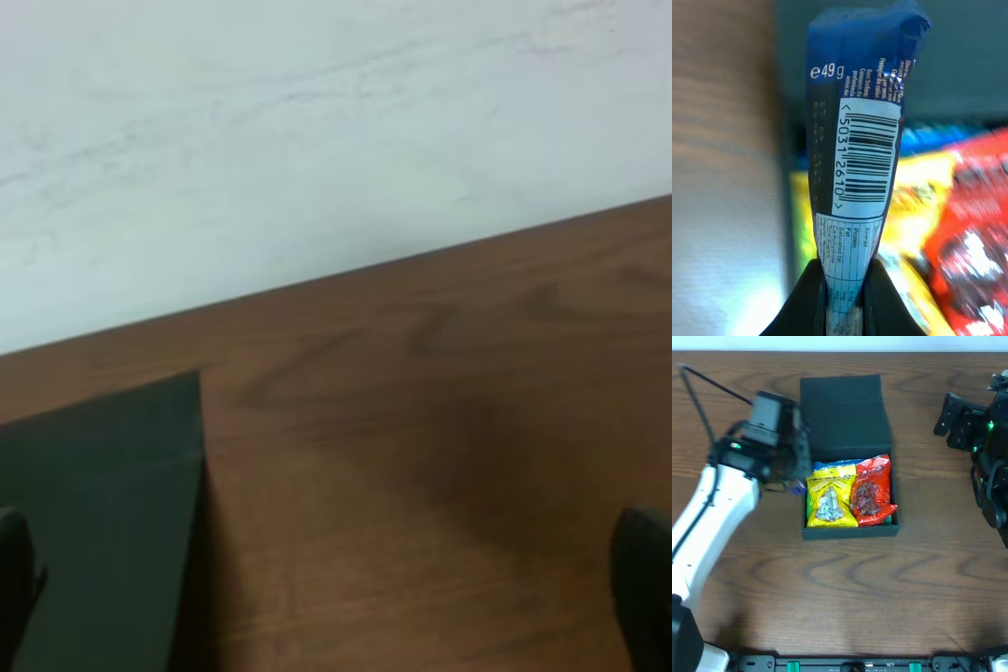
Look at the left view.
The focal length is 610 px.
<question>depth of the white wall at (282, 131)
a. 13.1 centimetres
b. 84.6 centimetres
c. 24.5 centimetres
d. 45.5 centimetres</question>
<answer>d</answer>
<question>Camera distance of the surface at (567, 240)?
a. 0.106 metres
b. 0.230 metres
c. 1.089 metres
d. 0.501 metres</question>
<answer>d</answer>
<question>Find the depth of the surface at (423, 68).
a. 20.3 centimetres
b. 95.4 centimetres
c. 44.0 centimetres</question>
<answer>c</answer>
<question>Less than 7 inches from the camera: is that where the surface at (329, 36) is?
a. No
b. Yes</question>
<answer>a</answer>
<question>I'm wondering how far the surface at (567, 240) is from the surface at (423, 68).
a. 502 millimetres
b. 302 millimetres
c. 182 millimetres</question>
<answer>c</answer>
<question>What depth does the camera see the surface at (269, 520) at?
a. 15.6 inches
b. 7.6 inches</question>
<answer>a</answer>
